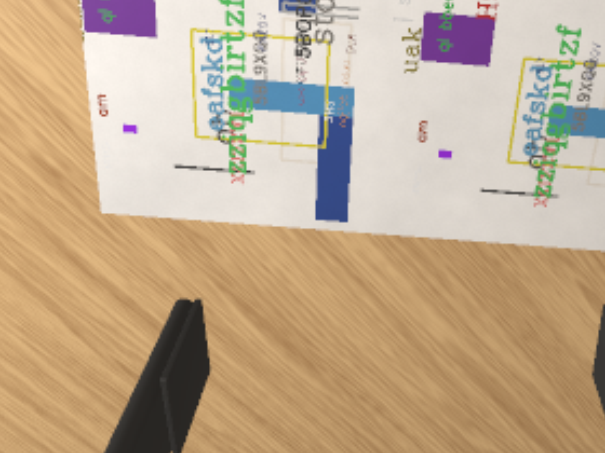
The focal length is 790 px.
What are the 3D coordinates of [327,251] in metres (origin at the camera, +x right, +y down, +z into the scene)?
(0.013, 0.013, 0.412)

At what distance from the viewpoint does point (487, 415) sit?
452 mm

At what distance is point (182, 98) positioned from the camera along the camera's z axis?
1.249ft

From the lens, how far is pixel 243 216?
40.8cm

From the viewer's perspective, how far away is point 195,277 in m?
0.43

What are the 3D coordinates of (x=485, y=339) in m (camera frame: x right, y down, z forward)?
(0.101, 0.063, 0.427)

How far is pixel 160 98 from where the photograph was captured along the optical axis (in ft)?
1.25

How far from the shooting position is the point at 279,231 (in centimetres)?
41.0

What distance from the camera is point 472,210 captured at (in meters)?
0.39

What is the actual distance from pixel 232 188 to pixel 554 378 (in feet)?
0.69

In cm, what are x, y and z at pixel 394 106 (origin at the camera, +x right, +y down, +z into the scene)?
(4.3, -5.7, 36.9)

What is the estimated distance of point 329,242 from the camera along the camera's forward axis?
0.41m

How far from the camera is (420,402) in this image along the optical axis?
0.45 m
